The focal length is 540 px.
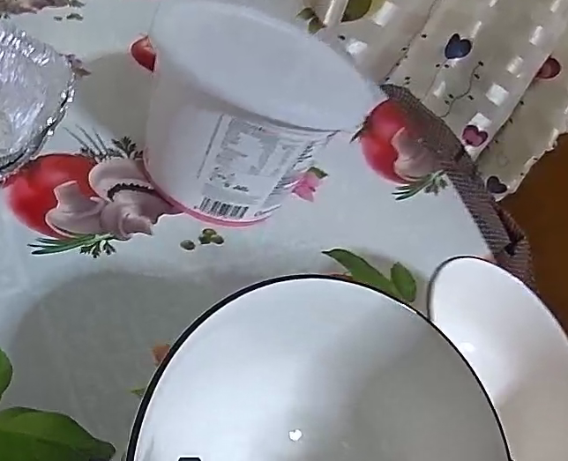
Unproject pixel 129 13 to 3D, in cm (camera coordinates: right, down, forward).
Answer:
(-12.3, -19.6, 43.9)

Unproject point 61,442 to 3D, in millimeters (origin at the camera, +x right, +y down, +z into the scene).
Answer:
(-82, 79, 180)

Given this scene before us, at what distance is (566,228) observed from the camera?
903 millimetres

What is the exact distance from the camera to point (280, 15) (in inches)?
17.21

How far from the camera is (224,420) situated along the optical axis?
14.2 cm

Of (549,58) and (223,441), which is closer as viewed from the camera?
(223,441)

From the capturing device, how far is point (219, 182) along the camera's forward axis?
275mm

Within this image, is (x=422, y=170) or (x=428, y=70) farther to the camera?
(x=428, y=70)

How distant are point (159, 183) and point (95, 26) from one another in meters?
0.201

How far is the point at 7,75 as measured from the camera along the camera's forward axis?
277 millimetres

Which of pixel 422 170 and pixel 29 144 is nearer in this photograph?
pixel 29 144

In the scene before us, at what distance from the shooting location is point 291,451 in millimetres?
156

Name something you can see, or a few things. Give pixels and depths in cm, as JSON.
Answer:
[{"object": "upturned white tub", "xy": [248, 117], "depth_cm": 24.2}]

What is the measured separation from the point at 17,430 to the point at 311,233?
207mm

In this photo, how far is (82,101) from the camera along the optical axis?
12.92 inches

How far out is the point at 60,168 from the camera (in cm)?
27.8

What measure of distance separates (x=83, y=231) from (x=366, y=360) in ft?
0.520

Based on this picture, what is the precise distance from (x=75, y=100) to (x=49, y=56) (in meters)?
0.052
